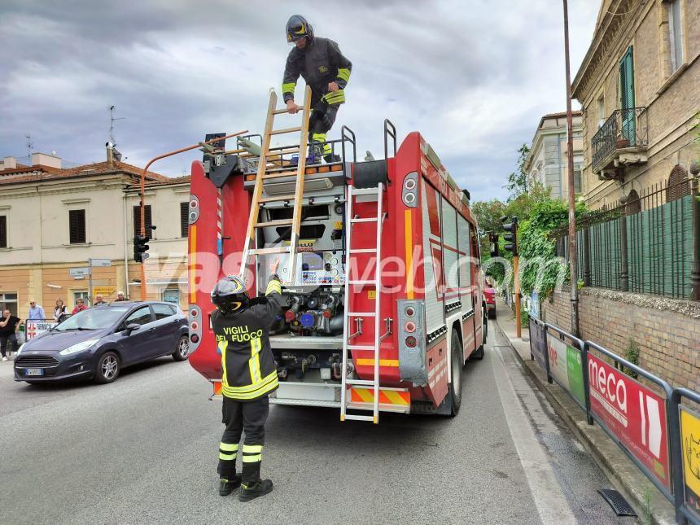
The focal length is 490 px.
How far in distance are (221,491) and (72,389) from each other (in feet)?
20.2

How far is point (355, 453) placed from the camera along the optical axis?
196 inches

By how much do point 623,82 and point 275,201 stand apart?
1421 centimetres

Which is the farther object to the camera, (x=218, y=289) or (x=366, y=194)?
(x=366, y=194)

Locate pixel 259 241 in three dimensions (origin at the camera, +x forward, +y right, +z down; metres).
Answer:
(5.82, -1.07, -0.25)

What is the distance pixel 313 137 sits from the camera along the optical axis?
20.6ft

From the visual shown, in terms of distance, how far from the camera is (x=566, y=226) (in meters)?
12.5

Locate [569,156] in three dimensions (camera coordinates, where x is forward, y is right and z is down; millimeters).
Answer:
(10836, 4810, -2320)

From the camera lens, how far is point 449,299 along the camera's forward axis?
614 centimetres

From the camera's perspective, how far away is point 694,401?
289 centimetres

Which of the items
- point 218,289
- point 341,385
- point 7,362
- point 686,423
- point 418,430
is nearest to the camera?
point 686,423

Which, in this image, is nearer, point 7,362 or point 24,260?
point 7,362

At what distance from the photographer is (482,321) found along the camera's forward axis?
10.6 meters

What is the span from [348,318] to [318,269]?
3.11ft

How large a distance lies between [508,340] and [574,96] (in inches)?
492

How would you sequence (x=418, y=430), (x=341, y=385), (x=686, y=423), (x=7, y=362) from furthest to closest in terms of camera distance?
1. (x=7, y=362)
2. (x=418, y=430)
3. (x=341, y=385)
4. (x=686, y=423)

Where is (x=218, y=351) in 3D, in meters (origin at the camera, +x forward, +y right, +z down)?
(5.26, -1.40, 0.94)

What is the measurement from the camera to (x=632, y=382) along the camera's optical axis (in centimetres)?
391

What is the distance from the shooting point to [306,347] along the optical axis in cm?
497

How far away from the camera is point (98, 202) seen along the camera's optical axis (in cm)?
2573

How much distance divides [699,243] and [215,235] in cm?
528

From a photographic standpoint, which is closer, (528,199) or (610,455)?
(610,455)

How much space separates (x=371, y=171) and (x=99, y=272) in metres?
24.5
